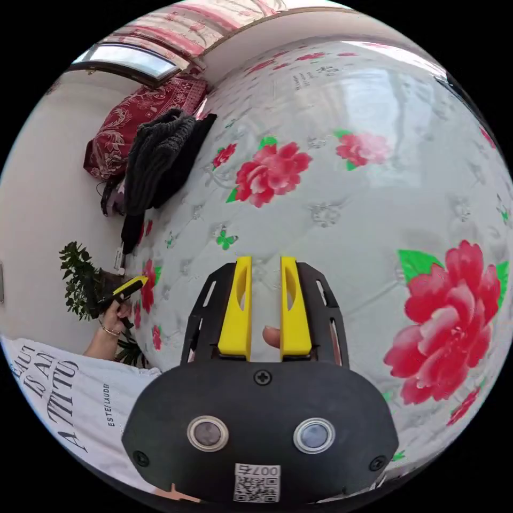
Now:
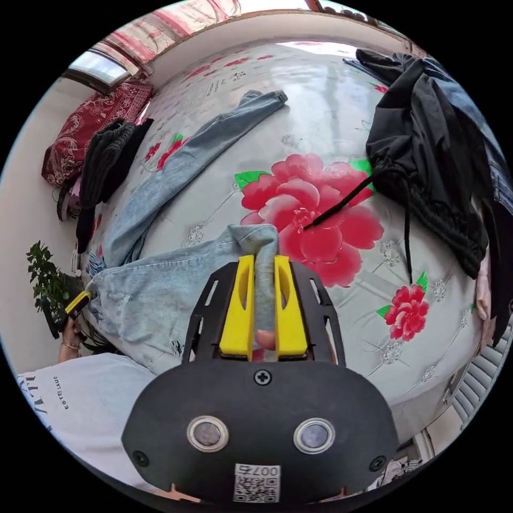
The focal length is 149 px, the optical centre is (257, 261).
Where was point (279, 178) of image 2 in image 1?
[451, 280]
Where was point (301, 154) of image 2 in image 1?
[469, 244]
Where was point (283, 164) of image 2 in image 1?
[455, 256]
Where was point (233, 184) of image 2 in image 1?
[396, 268]
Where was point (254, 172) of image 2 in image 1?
[425, 257]
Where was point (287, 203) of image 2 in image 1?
[451, 321]
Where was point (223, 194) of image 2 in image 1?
[379, 281]
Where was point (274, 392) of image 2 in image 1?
on the gripper
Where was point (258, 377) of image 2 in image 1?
on the gripper
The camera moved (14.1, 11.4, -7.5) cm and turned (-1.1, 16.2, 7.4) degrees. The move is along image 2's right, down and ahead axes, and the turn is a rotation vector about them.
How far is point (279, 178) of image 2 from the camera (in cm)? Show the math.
In image 1: (451, 280)
Lens distortion: too large to triangulate
Depth by eye ≈ 19.7 cm
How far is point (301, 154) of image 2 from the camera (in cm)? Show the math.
In image 1: (469, 244)
Lens distortion: too large to triangulate
Depth by eye ≈ 18.9 cm
